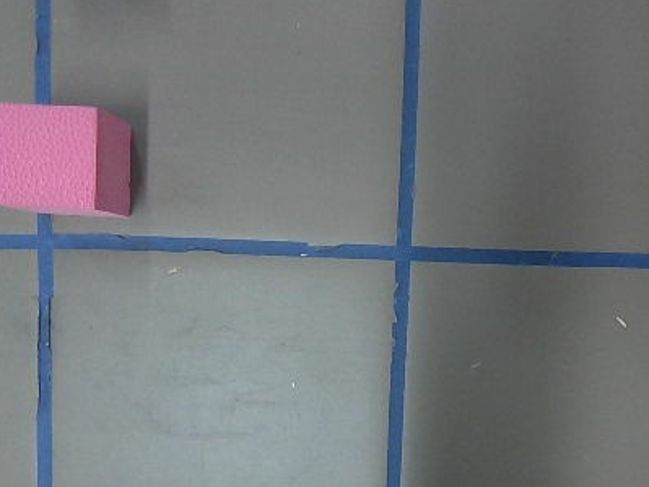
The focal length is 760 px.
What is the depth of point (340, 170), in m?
0.501
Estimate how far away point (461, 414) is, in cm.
51.7
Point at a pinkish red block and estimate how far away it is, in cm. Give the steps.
Location: (57, 155)
Edge pixels: (60, 213), (65, 106)
Size in pixels = √((65 - 60)² + (213 - 106)²) = 107 px
Physical size ≈ 6.2 cm
Distance = focal length × physical size / size in pixels = 760 × 6.2 / 107 = 44.0 cm
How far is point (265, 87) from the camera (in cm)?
49.6
